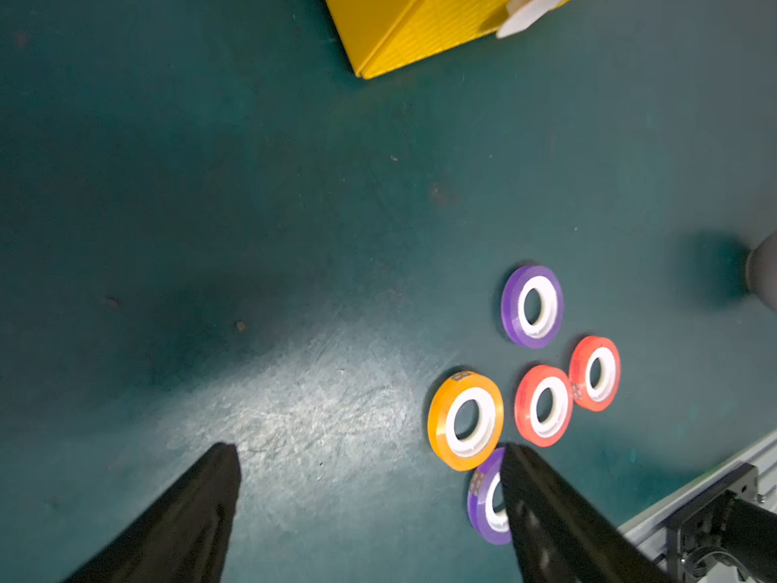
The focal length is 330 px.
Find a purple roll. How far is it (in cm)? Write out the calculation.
Position in the image: (483, 498)
Endpoints: (484, 462), (490, 543)
Size in the image = √((490 − 484)² + (543 − 462)²) = 81 px
Physical size ≈ 5.0 cm
Distance from the camera = focal length × physical size / size in the image = 330 × 5.0 / 81 = 20.4 cm
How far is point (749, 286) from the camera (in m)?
0.396
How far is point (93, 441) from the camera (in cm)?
12.5
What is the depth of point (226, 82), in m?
0.142
